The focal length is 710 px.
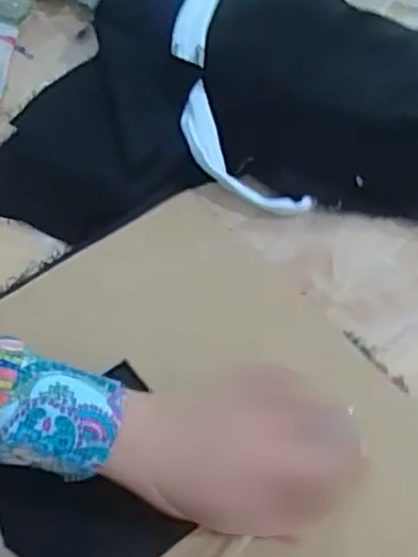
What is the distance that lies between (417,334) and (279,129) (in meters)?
0.194

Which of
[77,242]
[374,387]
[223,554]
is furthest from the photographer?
[77,242]

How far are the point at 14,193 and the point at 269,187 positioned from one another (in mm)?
204

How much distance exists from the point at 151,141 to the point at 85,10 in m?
0.218

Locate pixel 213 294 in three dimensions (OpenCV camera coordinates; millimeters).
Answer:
(3, 11, 489)

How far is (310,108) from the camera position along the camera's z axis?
57.9cm

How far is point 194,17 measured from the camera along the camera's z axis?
1.969 feet

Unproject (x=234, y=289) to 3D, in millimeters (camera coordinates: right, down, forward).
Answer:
(17, 8, 496)

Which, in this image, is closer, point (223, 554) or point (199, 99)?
point (223, 554)

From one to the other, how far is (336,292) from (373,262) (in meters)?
0.042

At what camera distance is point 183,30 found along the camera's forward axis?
0.597m

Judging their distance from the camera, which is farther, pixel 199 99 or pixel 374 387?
pixel 199 99

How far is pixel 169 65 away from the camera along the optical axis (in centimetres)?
59.7

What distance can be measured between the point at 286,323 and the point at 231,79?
21.6 cm

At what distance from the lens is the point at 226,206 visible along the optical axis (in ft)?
1.889

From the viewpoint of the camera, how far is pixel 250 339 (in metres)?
0.476

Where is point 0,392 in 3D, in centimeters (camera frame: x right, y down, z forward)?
(-10.5, 5.8, 35.2)

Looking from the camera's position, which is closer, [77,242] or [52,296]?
[52,296]

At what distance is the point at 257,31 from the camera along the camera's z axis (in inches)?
23.47

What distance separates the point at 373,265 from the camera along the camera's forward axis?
0.552 meters

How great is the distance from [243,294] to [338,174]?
5.69 inches

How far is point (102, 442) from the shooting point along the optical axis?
0.362 m

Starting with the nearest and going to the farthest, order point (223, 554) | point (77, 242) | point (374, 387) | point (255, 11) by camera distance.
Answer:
point (223, 554) < point (374, 387) < point (77, 242) < point (255, 11)
